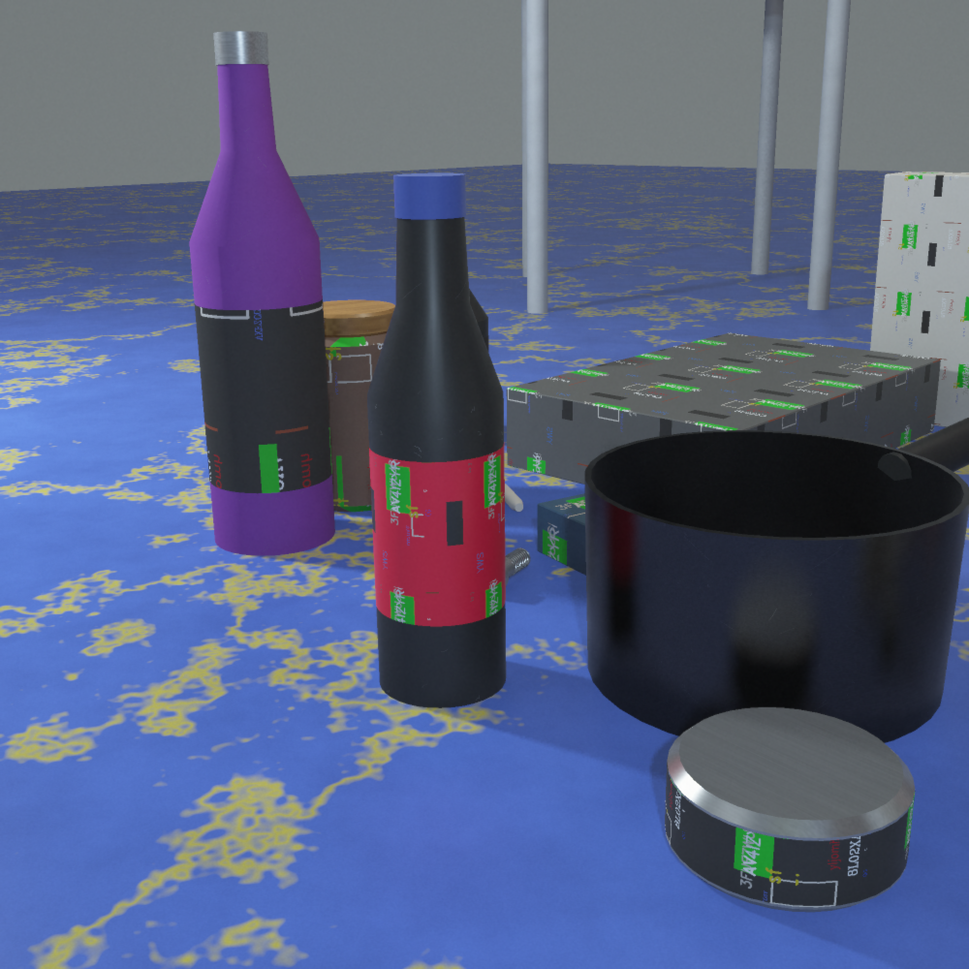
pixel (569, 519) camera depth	68.9 cm
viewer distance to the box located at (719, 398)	84.2 cm
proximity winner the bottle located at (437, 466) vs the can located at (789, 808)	the can
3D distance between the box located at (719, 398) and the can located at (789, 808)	48.7 cm
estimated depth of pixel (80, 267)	218.3 cm
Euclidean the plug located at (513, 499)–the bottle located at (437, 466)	30.0 cm
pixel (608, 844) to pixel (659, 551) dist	12.1 cm
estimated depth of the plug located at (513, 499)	79.7 cm
